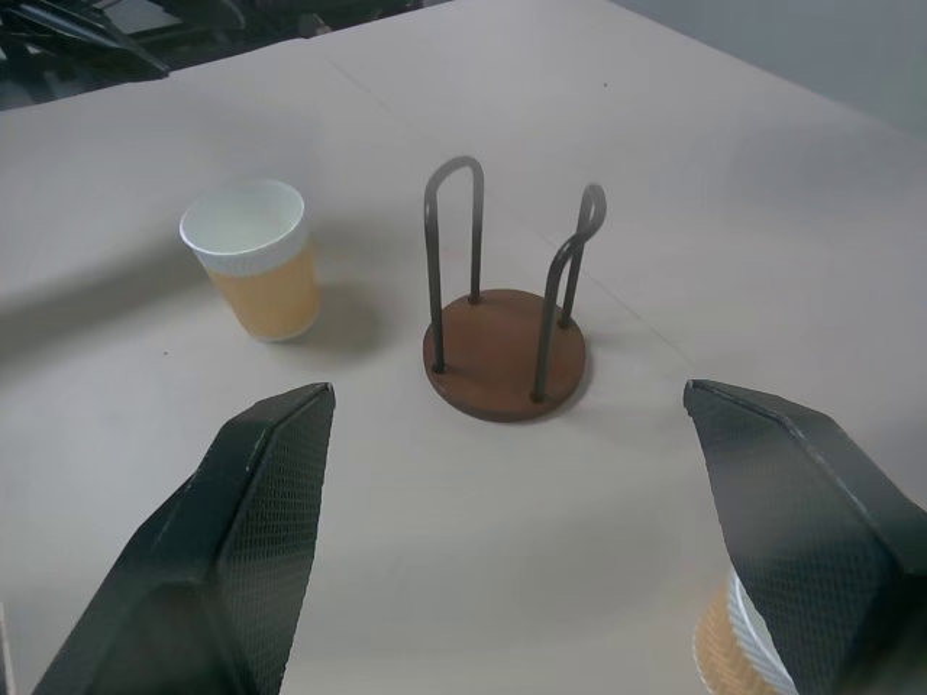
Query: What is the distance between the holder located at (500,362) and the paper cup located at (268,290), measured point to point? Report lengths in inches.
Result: Around 5.8in.
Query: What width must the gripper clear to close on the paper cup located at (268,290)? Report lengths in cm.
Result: Somewhere near 6.5cm.
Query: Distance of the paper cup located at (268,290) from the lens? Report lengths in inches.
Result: Looks like 13.4in.
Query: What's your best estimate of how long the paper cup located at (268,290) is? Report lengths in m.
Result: About 0.097m, I think.
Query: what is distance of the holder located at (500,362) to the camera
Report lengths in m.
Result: Roughly 0.354m from the viewpoint.
